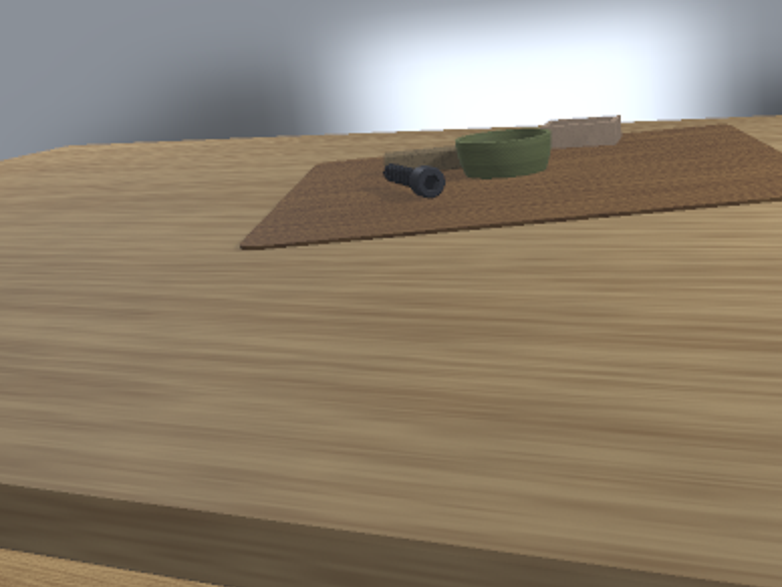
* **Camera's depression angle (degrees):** 15°
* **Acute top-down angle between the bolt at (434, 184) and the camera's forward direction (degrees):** 21°
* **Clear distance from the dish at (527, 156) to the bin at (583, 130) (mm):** 80 mm
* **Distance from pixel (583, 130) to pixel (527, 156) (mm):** 154 mm
